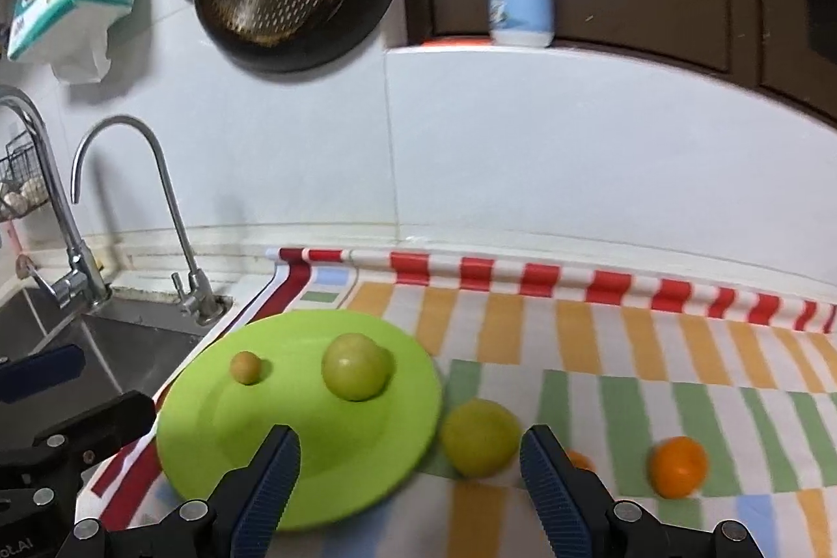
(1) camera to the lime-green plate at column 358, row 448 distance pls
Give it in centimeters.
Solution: 26.1 cm
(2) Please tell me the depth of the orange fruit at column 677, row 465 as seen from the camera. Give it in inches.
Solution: 7.8 in
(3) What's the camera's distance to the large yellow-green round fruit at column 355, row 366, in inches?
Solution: 11.1 in
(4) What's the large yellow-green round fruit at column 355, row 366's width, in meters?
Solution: 0.050 m
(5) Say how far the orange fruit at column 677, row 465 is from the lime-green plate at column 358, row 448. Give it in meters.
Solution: 0.210 m
